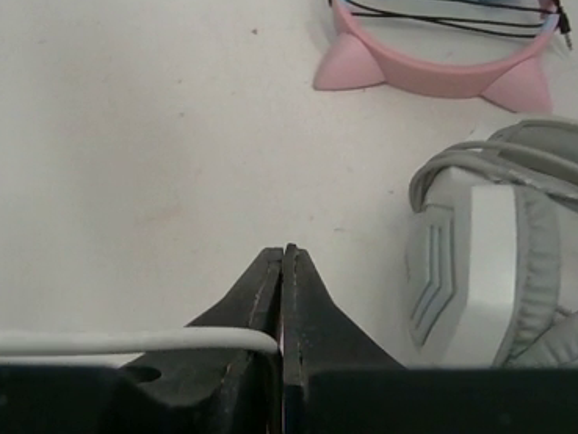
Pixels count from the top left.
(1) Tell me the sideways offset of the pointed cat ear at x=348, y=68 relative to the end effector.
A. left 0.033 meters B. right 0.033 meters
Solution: B
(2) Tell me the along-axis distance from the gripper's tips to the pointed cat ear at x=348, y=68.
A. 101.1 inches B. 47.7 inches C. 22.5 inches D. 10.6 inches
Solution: D
